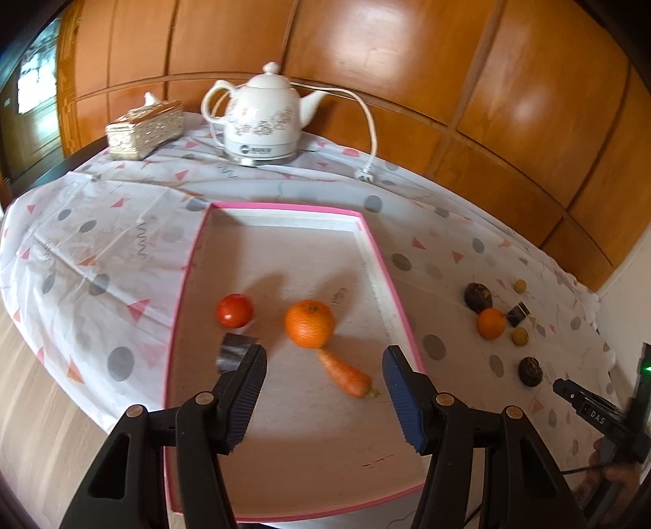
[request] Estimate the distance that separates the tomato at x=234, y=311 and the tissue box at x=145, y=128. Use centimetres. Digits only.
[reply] 47.5
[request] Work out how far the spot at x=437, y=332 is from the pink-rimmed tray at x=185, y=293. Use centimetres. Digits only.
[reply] 25.2
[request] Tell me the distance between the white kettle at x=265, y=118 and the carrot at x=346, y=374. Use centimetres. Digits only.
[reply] 39.9
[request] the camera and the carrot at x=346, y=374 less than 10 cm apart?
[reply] no
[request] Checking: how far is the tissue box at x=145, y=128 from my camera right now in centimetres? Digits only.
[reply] 33.9
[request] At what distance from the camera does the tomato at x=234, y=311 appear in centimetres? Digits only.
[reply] 18.7
